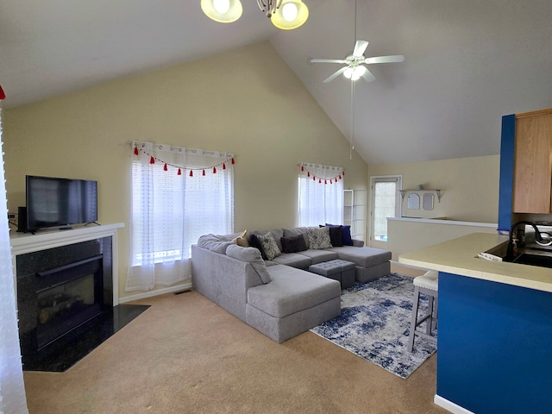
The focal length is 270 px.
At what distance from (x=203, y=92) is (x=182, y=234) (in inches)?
84.7

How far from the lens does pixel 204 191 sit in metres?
4.10

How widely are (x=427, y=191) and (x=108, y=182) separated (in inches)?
237

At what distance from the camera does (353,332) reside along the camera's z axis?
2744 mm

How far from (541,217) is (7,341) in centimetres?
459

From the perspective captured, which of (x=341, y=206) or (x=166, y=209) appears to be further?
(x=341, y=206)

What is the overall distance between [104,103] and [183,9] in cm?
165

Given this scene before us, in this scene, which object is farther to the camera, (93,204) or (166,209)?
(166,209)

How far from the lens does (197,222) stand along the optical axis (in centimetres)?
406

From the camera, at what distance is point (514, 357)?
154 centimetres

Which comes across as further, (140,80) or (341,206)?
(341,206)

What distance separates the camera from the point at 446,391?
1.79 metres

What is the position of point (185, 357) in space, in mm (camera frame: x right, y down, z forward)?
(-799, 1322, 2346)

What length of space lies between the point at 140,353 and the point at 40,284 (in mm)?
1098

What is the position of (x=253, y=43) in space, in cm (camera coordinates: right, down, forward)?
(-38, -273, 446)

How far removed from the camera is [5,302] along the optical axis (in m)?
1.55

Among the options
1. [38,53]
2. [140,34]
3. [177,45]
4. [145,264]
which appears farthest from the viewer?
[145,264]

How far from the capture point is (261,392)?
1.92 meters

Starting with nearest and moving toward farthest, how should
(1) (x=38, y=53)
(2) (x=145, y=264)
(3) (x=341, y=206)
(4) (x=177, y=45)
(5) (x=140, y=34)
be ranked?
1. (1) (x=38, y=53)
2. (5) (x=140, y=34)
3. (4) (x=177, y=45)
4. (2) (x=145, y=264)
5. (3) (x=341, y=206)

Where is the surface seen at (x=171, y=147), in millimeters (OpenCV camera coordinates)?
(-1466, -826, 3736)

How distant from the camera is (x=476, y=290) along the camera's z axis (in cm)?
165

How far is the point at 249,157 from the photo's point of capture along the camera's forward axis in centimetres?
464

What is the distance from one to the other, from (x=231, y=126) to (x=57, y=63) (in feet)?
7.97
